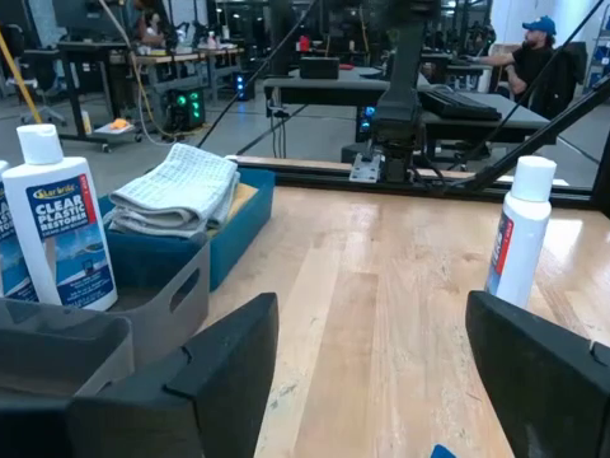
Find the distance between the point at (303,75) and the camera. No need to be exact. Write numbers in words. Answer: One hundred twenty-three centimetres
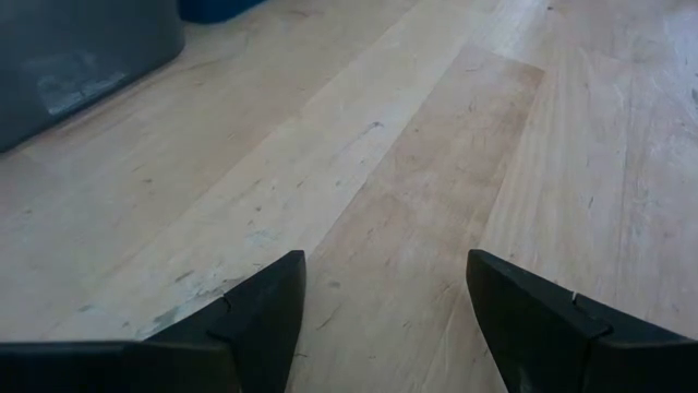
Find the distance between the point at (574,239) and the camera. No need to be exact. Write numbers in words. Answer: Thirteen centimetres
